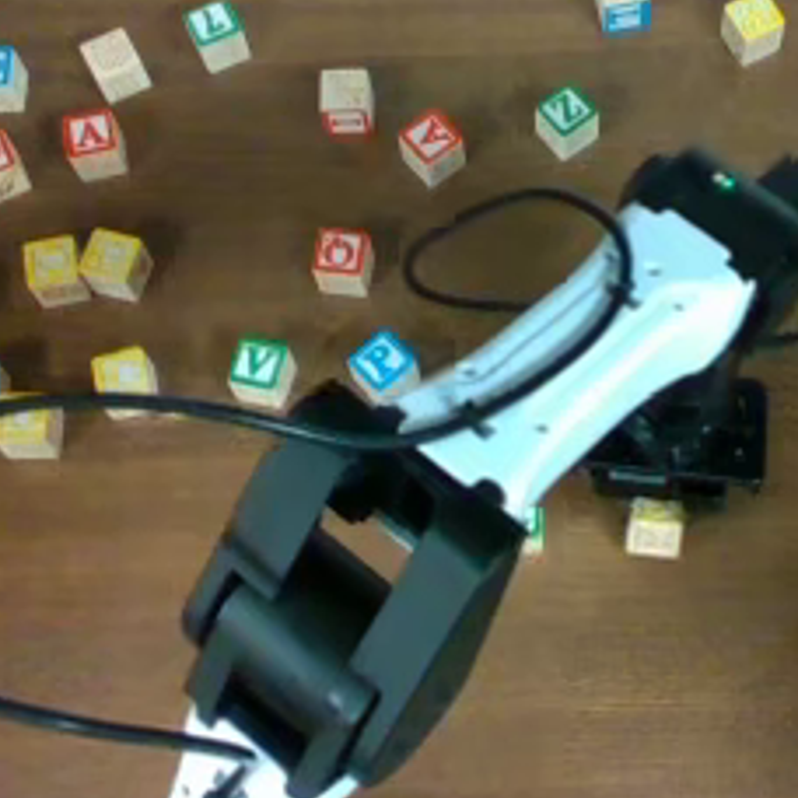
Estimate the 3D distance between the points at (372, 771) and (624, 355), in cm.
17.6
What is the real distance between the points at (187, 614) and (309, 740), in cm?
6.3
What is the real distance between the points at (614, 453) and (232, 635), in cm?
29.5
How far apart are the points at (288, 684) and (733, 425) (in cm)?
34.0
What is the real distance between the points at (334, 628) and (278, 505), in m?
0.05
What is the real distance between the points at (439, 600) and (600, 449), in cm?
30.0
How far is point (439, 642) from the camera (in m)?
0.53
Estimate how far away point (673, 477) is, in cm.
81.6
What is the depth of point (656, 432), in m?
0.79
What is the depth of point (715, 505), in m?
0.83
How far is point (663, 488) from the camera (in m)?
0.82
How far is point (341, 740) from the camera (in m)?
0.55
